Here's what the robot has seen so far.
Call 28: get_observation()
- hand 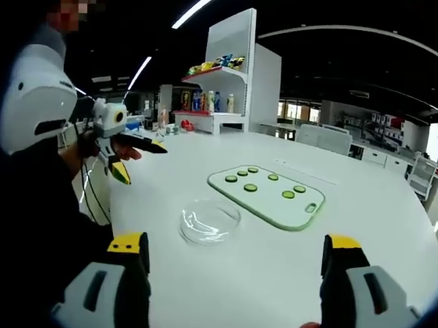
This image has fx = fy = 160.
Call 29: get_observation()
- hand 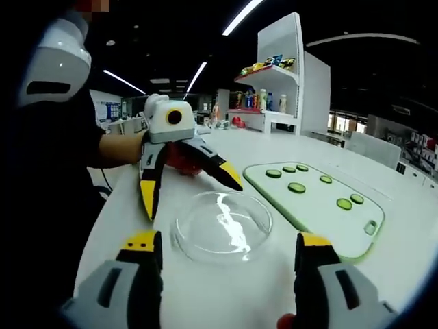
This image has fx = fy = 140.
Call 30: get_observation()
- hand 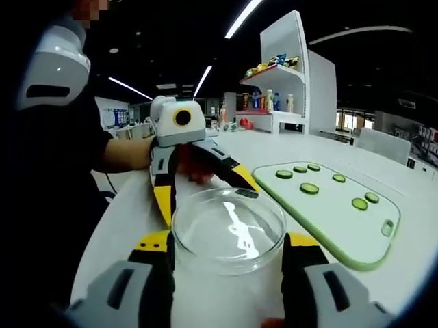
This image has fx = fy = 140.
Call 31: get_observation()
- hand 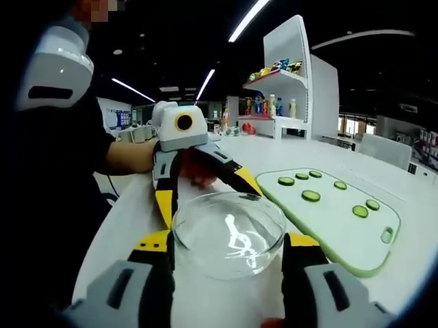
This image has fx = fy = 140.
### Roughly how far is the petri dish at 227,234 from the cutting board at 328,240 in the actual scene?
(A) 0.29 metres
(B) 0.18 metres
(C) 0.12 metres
(C)

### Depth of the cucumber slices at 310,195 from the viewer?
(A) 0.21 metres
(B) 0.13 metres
(A)

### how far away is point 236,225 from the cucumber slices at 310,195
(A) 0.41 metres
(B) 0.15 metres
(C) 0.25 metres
(B)

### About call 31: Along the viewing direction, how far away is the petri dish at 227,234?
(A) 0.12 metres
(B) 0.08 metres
(A)

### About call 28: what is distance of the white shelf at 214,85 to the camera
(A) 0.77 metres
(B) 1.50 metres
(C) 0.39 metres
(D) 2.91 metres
(B)

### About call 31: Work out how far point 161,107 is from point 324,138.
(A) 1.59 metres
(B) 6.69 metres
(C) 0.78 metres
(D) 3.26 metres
(D)

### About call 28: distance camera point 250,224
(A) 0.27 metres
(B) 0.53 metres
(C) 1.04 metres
(A)

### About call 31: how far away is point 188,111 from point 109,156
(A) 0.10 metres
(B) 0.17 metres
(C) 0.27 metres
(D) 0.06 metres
(C)

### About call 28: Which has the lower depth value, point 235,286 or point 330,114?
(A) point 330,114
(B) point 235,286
(B)

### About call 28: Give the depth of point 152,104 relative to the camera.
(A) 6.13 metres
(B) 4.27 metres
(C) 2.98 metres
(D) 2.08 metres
(A)

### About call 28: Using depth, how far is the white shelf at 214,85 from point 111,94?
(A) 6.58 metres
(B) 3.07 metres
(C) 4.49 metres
(A)

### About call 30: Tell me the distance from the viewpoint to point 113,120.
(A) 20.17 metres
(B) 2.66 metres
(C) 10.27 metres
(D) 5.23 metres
(D)

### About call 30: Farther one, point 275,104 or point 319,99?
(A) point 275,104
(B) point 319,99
(B)

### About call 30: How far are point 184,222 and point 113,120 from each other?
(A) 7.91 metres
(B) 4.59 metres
(A)

